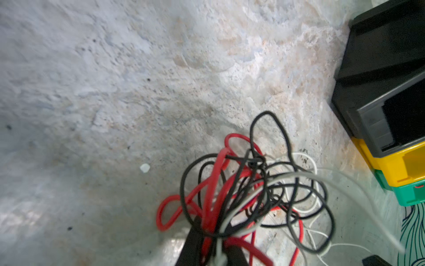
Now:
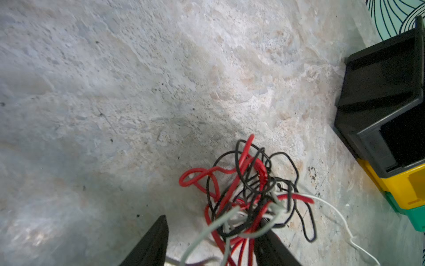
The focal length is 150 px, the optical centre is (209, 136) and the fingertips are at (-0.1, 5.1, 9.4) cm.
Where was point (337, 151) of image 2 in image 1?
[332, 130]
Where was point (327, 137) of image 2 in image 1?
[323, 115]
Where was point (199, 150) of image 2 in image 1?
[160, 136]
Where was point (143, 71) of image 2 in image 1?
[58, 18]
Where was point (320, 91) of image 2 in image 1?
[318, 60]
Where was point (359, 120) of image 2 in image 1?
[359, 94]
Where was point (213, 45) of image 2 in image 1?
out of view
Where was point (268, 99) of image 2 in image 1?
[255, 69]
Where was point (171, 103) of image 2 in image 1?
[112, 70]
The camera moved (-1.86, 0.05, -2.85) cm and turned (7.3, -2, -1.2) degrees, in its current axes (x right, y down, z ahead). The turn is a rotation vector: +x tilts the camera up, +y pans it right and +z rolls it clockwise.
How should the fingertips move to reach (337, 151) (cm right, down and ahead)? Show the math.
In image 1: (332, 130)
Lens distortion: small
Without the rotation = (332, 130) rotated by (-7.3, 2, 1.2) degrees = (341, 152)
Disparity in x = 341 - 337 = 4 px, too small to triangulate
Estimated depth ~ 22.7 cm
Right of the camera ~ 19.5 cm
Down from the camera ~ 2.1 cm
From the fingertips = (right, down, depth) - fingertips = (19.5, 2.1, 22.7) - (-0.1, 5.1, 9.4) = (19.6, -3.0, 13.3) cm
Would the fingertips close on that exact spot? no
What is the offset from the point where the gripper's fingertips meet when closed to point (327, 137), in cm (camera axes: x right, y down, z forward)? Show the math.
In image 1: (323, 115)
Lens distortion: small
Without the rotation = (323, 115) rotated by (-7.3, 2, 1.2) degrees = (331, 136)
Disparity in x = 331 - 327 = 4 px, too small to triangulate
Estimated depth ~ 21.6 cm
Right of the camera = (x - centre x) * depth / focal length = (327 - 209) * 21.6 / 150 = 17.0 cm
Down from the camera = (y - centre y) * depth / focal length = (137 - 136) * 21.6 / 150 = 0.1 cm
From the fingertips = (right, down, depth) - fingertips = (17.0, 0.1, 21.6) - (-0.1, 5.1, 9.4) = (17.1, -5.0, 12.2) cm
Would the fingertips close on that exact spot? no
